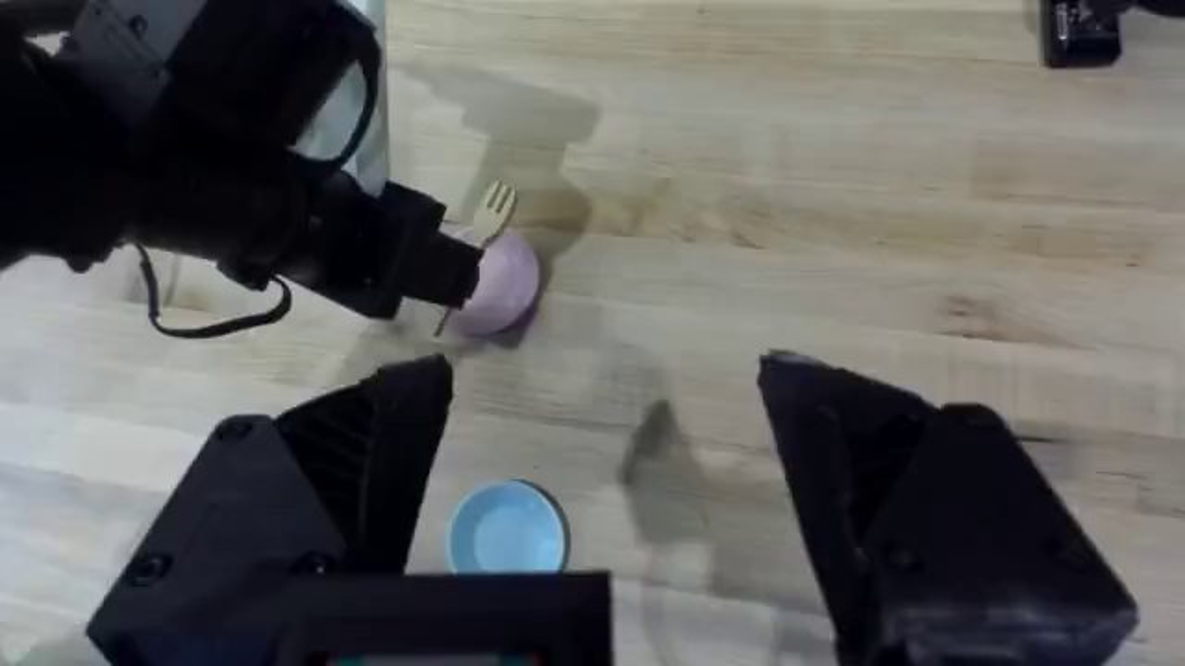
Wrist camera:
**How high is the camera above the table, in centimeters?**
approximately 45.0 cm

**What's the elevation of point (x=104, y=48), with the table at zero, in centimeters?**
approximately 28.1 cm

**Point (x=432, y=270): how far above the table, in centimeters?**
approximately 12.9 cm

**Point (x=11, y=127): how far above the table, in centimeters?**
approximately 29.8 cm

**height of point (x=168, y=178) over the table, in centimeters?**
approximately 25.5 cm

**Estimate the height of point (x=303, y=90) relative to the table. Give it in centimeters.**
approximately 23.6 cm

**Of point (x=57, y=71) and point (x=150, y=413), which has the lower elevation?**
point (x=150, y=413)

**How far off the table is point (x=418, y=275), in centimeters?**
approximately 13.7 cm

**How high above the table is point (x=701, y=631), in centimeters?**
approximately 0.0 cm

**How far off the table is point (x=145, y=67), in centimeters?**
approximately 27.9 cm

